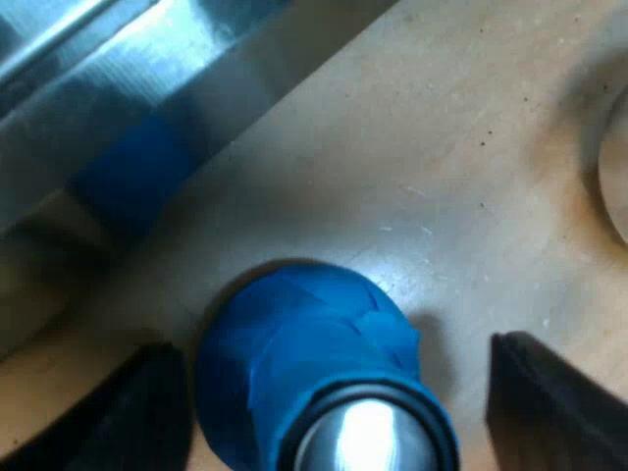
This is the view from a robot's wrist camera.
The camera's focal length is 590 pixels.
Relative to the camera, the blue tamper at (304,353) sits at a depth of 9.5 centimetres.
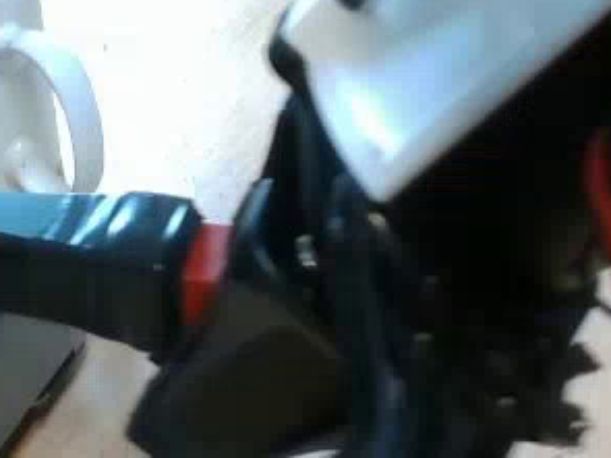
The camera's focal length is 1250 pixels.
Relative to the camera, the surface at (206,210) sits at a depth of 51.6 centimetres.
